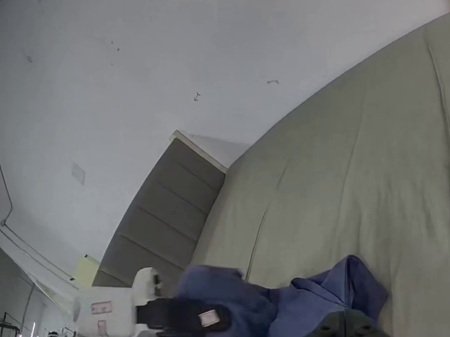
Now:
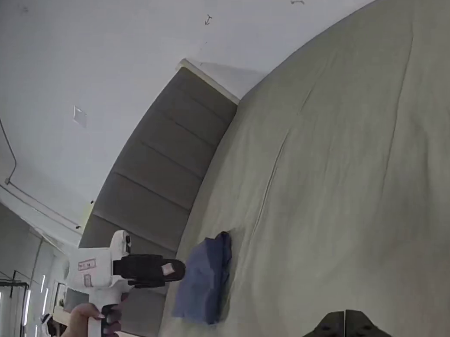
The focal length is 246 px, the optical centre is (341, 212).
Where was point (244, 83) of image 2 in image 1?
[231, 153]
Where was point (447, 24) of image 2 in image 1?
[387, 105]
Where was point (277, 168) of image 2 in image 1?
[259, 236]
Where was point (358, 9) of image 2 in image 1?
[324, 84]
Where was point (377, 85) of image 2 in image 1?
[331, 167]
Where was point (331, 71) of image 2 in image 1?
[300, 150]
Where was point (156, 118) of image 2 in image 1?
[153, 186]
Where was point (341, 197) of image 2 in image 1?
[303, 261]
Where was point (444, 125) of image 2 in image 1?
[373, 202]
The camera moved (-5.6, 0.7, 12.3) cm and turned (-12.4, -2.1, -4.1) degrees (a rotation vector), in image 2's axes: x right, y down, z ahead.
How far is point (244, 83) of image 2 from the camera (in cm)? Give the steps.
Same point in image 1: (231, 153)
Lens distortion: too large to triangulate
Depth ≈ 106.0 cm
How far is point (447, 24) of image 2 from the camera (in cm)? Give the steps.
Same point in image 1: (387, 105)
Lens distortion: too large to triangulate
Depth ≈ 36.4 cm
